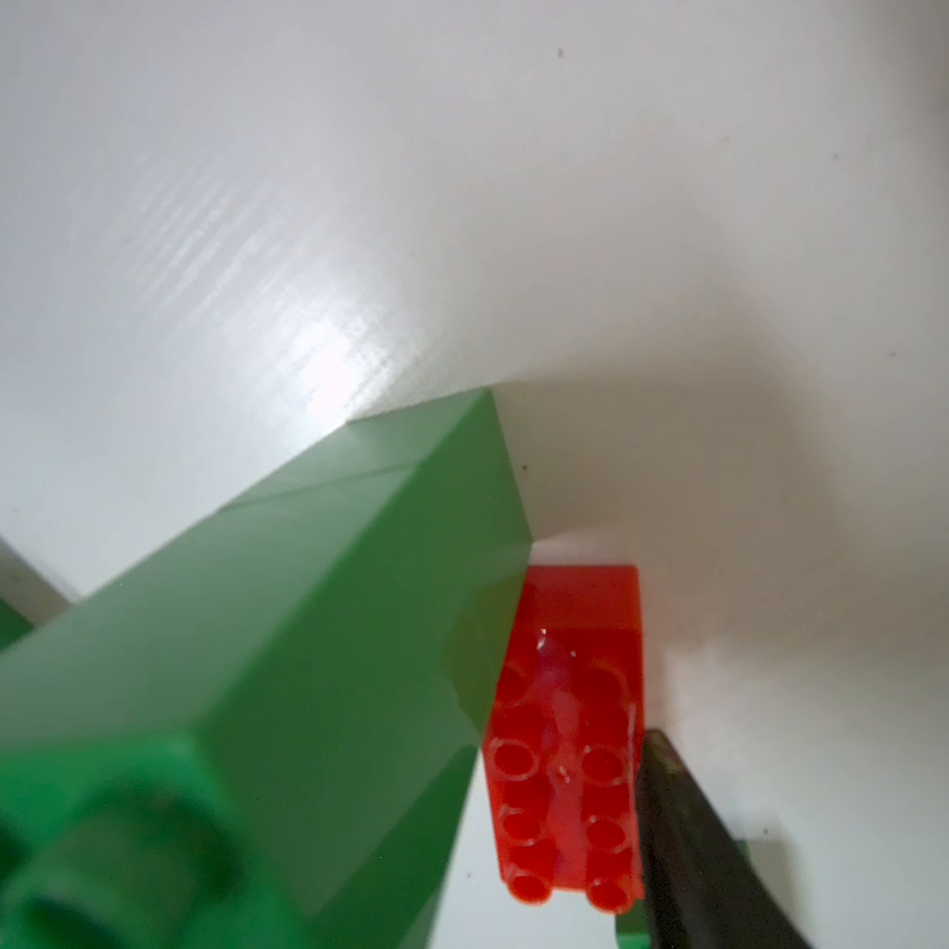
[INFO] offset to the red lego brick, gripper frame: 0.8 cm right, then 1.5 cm up, then 0.8 cm forward
